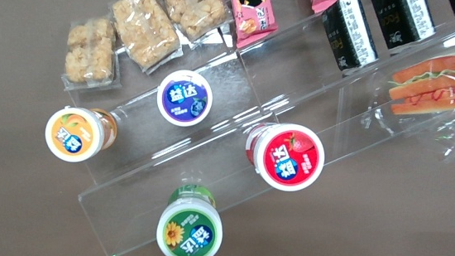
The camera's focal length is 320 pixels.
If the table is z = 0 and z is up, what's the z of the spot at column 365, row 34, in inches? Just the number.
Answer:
5.6
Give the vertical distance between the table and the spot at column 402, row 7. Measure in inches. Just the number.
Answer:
5.5
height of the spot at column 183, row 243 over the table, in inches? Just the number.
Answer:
9.1
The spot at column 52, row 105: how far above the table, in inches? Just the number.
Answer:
0.0
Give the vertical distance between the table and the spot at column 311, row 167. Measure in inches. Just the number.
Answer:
9.2
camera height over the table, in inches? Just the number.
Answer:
19.2
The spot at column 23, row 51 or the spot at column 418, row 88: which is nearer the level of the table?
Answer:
spot at column 23, row 51
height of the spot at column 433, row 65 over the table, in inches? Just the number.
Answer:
7.6
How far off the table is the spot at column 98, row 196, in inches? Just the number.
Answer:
5.7
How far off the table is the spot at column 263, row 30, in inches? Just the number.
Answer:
2.2
